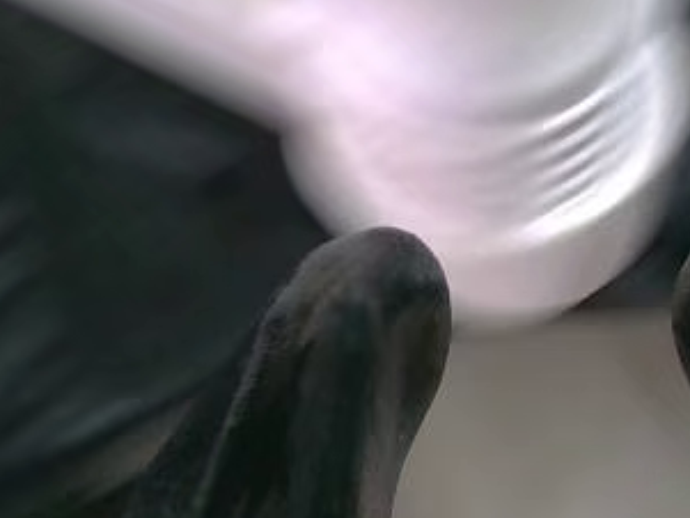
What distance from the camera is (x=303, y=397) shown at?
0.068 meters

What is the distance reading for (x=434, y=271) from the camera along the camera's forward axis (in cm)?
10.0

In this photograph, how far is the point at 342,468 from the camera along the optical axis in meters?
0.065

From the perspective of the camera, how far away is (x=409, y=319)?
8.7 centimetres

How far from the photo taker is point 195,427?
0.229ft
